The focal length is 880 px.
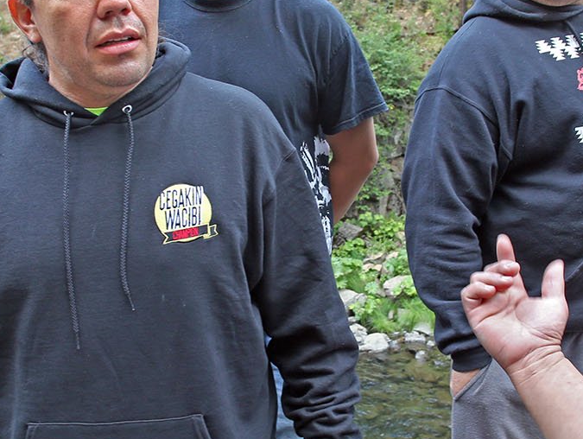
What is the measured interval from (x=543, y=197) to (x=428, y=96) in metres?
0.48

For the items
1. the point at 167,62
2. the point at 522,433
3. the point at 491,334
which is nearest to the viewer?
the point at 491,334

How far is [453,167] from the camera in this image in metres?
2.62

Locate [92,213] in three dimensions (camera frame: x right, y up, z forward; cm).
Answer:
(-42, 1, 195)

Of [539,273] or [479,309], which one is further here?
[539,273]

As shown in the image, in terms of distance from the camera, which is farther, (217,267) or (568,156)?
(568,156)

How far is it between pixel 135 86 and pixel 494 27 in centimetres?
121

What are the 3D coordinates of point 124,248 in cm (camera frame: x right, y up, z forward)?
(-35, -6, 194)

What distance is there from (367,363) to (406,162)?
21.9 ft

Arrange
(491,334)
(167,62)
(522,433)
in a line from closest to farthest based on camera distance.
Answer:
(491,334) < (167,62) < (522,433)

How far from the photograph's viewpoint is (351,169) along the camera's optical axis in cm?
322

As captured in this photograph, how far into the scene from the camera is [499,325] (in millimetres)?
1773

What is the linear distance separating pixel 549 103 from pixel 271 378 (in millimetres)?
1185

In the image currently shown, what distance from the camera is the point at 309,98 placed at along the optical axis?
2950mm

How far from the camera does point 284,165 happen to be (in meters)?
2.14

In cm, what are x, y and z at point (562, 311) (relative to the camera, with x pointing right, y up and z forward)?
(56, -19, 177)

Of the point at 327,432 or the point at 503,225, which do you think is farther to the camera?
the point at 503,225

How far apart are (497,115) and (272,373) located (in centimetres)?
105

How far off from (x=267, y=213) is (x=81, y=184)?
41cm

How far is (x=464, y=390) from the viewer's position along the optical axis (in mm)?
2657

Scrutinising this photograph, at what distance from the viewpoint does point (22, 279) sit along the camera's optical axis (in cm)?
194

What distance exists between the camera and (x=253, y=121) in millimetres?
2100

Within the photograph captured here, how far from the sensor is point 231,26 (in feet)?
9.63
